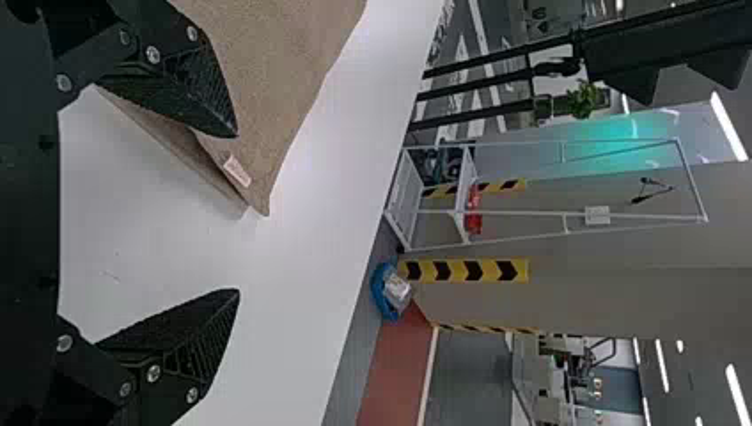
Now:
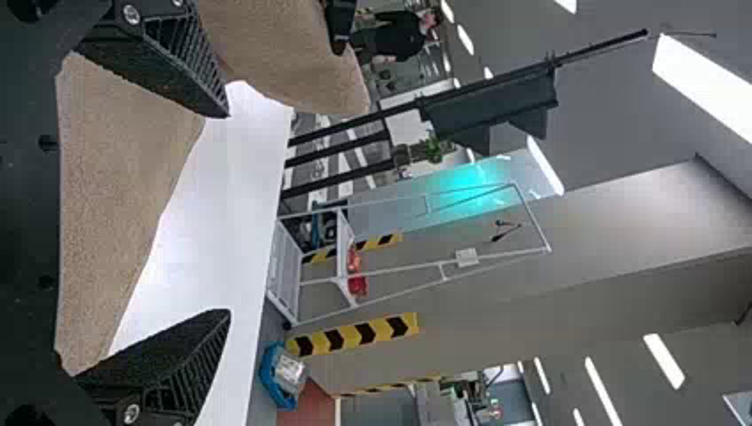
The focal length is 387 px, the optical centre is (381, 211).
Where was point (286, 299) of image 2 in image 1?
[403, 224]
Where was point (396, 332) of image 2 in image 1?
[504, 276]
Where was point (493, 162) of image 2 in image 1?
[654, 115]
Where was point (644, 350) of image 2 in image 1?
out of view
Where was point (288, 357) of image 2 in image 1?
[397, 276]
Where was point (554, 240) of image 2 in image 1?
[714, 211]
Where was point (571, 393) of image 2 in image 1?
[697, 397]
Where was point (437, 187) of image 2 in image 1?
[577, 136]
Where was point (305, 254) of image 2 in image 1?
[426, 188]
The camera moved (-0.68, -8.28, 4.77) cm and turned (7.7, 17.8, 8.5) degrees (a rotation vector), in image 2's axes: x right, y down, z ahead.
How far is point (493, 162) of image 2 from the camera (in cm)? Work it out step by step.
Match in image 1: (654, 115)
Lens distortion: small
Without the rotation = (654, 115) rotated by (-7.7, -17.8, -8.5) degrees = (488, 154)
Parallax in y = 154 - 162 = -8 px, too small to triangulate
Depth ≈ 291.5 cm
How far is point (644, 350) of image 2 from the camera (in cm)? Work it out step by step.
Match in image 1: out of view, so can't triangulate
Depth ≈ 384.5 cm
